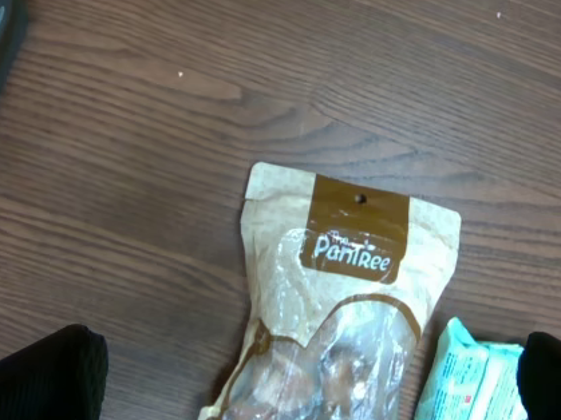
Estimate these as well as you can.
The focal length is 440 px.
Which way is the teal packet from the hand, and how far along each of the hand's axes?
right 110 mm, then down 182 mm, then forward 127 mm
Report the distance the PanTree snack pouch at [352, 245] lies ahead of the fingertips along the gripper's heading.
171 mm
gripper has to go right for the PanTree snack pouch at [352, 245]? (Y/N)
Y
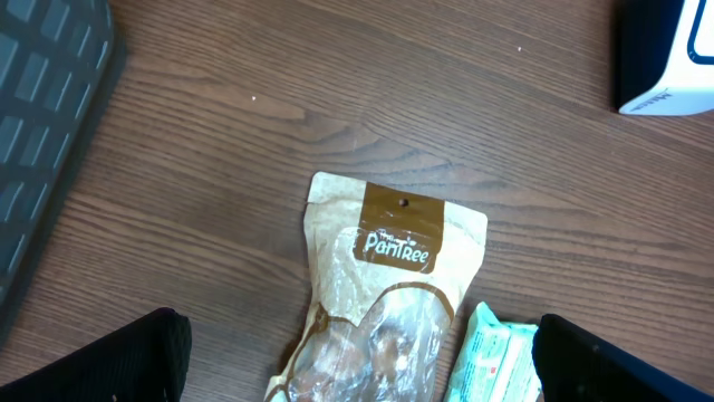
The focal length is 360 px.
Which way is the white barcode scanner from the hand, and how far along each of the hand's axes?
right 237 mm, then up 43 mm, then forward 223 mm
